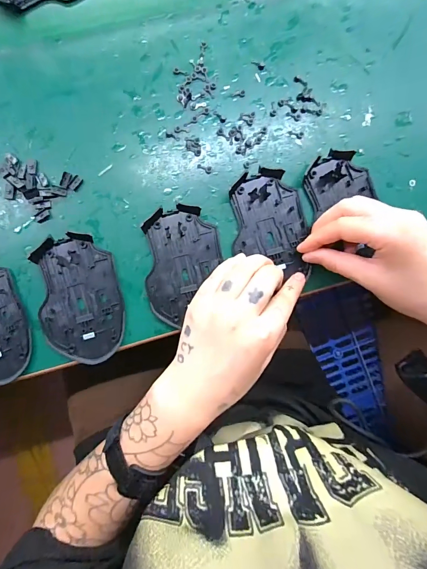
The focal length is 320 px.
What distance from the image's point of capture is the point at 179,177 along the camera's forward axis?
295mm

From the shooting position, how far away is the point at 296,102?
31.1cm

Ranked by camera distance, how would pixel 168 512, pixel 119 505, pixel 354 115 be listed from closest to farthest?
pixel 168 512 < pixel 119 505 < pixel 354 115

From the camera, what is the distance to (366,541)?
0.22 meters

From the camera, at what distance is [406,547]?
0.21 m

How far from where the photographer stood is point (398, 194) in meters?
0.33

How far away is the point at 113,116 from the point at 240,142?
12.5 centimetres

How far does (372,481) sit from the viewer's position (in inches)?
9.97

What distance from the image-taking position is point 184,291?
29.6 centimetres

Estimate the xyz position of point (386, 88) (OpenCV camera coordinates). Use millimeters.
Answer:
(175, -203, 330)

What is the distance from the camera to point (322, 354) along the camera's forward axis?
2.275 feet

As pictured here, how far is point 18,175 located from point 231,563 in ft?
1.11

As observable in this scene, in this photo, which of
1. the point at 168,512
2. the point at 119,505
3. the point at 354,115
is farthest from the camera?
the point at 354,115

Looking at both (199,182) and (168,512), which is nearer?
(168,512)

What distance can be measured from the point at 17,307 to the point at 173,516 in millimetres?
214

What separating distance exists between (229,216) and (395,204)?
170 mm

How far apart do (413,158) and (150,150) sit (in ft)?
0.86

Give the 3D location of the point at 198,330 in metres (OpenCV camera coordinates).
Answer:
(-0.014, 0.036, 0.262)

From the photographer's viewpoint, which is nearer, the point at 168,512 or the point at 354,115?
the point at 168,512

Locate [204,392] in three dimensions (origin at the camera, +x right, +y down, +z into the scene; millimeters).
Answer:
(-9, 83, 256)

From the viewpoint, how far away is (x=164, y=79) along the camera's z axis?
0.29 meters

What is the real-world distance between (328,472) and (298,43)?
0.39 meters

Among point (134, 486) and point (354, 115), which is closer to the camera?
point (134, 486)
